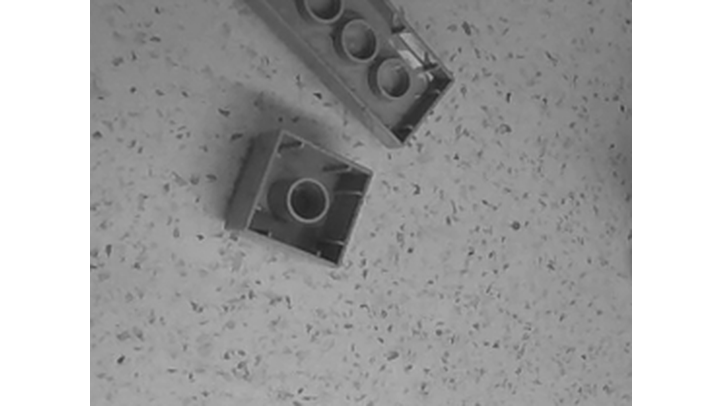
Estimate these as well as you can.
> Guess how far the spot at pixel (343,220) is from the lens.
9.1 inches.
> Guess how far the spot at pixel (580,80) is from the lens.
11.9 inches.
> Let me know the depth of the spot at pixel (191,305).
9.2 inches.
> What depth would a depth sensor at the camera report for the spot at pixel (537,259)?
11.5 inches.
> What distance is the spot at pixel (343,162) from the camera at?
9.0 inches.
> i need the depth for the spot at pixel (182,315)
9.2 inches.
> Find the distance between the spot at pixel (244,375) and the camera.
9.5 inches.
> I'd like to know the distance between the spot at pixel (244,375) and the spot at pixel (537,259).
4.8 inches.
